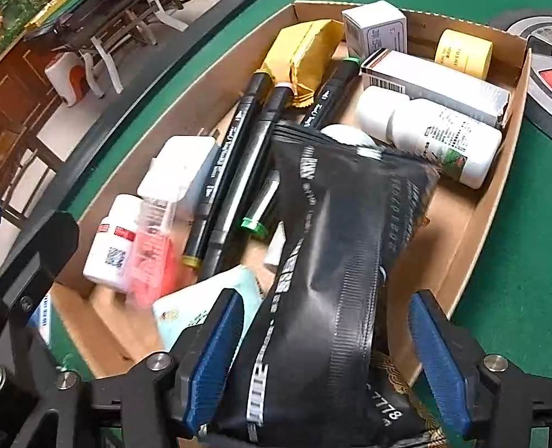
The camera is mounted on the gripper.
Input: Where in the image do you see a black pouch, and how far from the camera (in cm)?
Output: (330, 268), 10.2 centimeters
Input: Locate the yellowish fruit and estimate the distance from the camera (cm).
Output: I can't answer that: there isn't a yellowish fruit in the photo.
